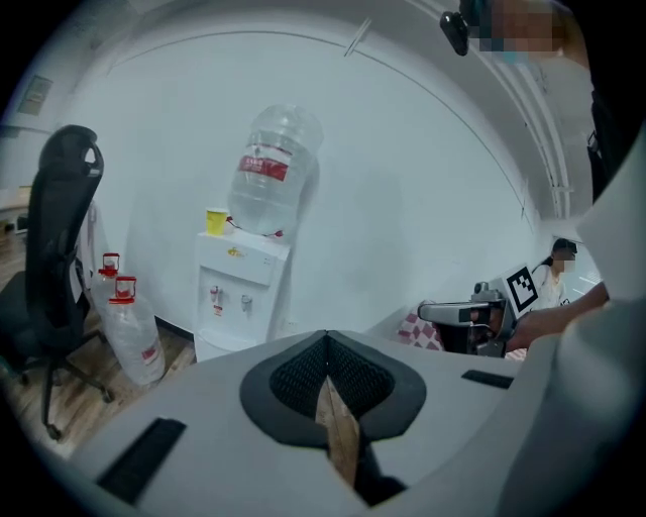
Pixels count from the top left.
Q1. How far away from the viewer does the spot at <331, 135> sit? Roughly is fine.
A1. 63 cm

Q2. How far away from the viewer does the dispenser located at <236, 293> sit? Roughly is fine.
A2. 48 cm

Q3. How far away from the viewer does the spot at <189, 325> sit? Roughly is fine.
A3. 74 cm

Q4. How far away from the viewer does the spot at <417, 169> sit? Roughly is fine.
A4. 73 cm

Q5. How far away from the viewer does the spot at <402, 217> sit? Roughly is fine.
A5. 78 cm

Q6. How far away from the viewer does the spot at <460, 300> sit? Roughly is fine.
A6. 103 cm

